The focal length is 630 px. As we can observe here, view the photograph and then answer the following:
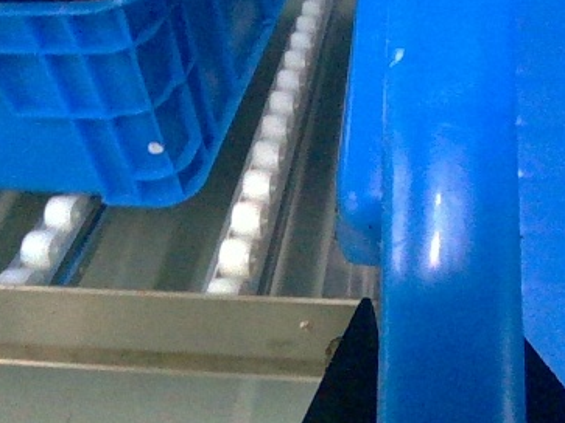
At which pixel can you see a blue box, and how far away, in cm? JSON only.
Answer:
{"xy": [66, 25], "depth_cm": 37.3}

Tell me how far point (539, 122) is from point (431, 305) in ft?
0.646

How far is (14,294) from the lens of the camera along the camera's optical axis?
0.393 metres

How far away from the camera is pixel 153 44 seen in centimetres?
41.1

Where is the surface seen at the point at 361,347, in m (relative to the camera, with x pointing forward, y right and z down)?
(0.085, 0.011, 0.018)

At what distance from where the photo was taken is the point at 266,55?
713 mm

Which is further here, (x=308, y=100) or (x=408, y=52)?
(x=308, y=100)

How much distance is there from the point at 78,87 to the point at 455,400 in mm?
392

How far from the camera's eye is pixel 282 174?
528 millimetres

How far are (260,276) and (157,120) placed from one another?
0.128 m

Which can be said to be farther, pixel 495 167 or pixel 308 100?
pixel 308 100

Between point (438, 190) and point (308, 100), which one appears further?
point (308, 100)

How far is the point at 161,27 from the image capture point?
407 mm

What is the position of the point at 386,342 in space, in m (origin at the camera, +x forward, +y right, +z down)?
(0.064, 0.011, 0.013)

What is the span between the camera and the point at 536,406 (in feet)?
0.243

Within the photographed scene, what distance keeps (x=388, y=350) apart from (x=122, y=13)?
0.349 m

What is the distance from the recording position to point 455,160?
0.217ft

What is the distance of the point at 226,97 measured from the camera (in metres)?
0.547
